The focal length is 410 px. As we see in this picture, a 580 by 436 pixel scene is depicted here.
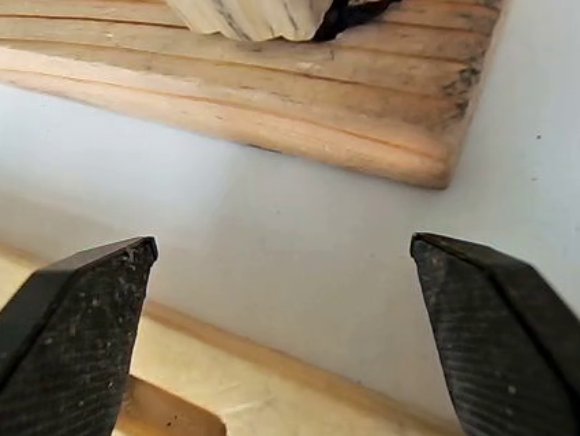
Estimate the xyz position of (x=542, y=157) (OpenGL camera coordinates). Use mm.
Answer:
(66, 16, -112)

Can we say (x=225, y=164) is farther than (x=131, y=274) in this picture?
Yes

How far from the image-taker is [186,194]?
135 mm

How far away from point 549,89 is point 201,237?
0.352 feet

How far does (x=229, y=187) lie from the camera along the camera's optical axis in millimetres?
131

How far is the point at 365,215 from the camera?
0.12 meters

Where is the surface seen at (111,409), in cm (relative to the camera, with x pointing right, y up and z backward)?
(-3.4, -3.6, -7.7)

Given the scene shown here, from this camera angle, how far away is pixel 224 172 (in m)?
0.13

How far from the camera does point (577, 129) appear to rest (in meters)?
0.11

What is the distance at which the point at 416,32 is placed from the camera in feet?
0.33

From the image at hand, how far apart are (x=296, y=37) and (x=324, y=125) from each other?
0.02m

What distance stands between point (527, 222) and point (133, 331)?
9.8 centimetres

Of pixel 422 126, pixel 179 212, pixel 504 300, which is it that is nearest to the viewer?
pixel 504 300

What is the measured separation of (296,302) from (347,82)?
0.06 metres

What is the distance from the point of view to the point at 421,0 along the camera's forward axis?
0.343 ft

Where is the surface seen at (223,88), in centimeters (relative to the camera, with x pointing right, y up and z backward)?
(-1.8, 3.5, -11.1)

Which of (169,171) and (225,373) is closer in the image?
(225,373)

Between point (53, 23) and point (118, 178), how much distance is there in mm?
57

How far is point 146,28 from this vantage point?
12.5 cm

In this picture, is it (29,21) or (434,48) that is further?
(29,21)

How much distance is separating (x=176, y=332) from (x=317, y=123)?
0.213ft

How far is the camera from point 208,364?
100 millimetres

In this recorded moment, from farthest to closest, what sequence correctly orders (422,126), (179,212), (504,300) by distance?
(179,212) > (422,126) > (504,300)
